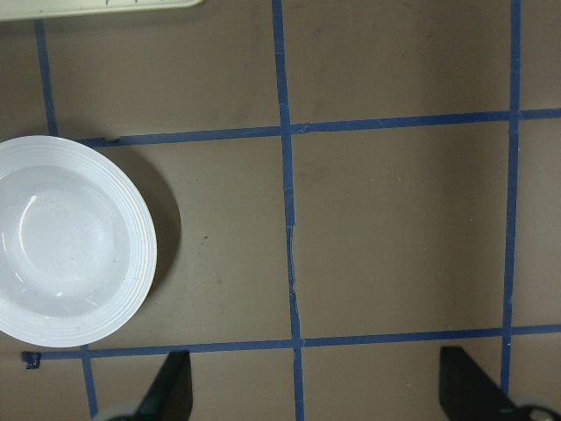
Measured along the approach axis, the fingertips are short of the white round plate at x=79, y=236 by 28.5 centimeters.
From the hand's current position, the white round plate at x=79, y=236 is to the left.
